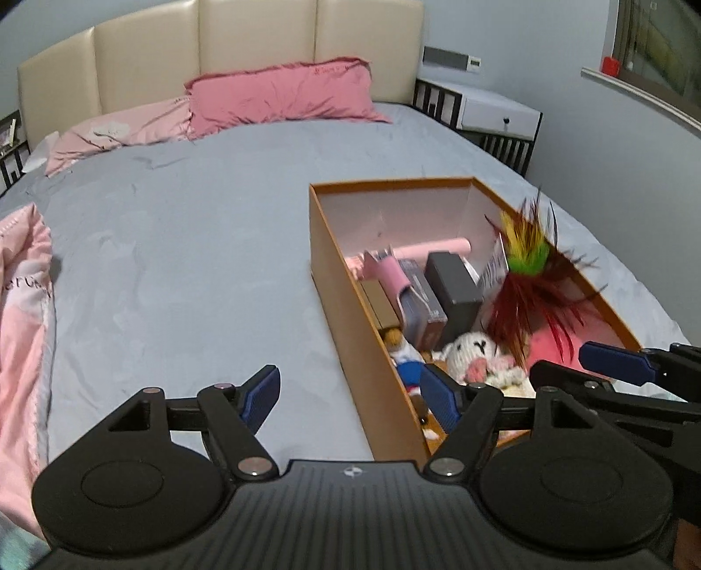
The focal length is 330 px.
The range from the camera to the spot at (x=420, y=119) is 1.098m.
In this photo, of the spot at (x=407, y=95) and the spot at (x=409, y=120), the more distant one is the spot at (x=407, y=95).
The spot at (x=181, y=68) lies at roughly 0.936m from the camera.
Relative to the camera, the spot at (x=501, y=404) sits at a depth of 0.087m.
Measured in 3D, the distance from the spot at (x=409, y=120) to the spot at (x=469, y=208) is 0.815m.
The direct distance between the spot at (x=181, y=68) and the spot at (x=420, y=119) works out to 0.969m.
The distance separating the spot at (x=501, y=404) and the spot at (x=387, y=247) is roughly 0.351m.
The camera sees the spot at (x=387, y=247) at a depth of 0.426m.
